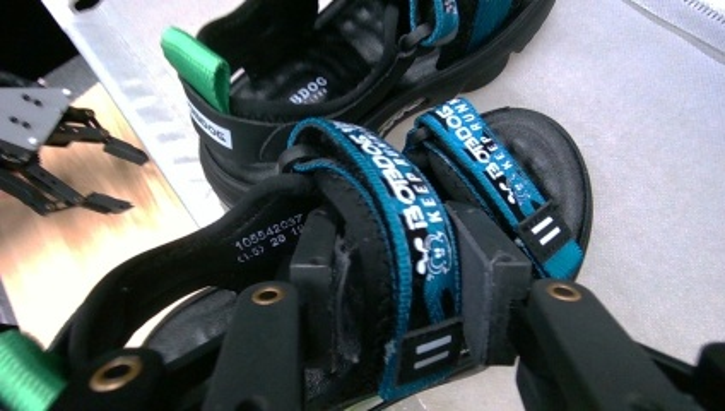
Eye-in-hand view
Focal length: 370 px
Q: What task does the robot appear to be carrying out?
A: The gripper seems to be grasping a sandal by its strap area, perhaps to pick it up or move it.
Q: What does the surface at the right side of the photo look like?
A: A light grey, fabric-like surface
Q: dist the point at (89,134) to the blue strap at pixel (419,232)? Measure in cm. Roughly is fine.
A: 41
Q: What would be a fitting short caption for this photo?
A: Robot gripper holding a sandal
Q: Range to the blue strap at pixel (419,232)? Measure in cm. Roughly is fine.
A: 9
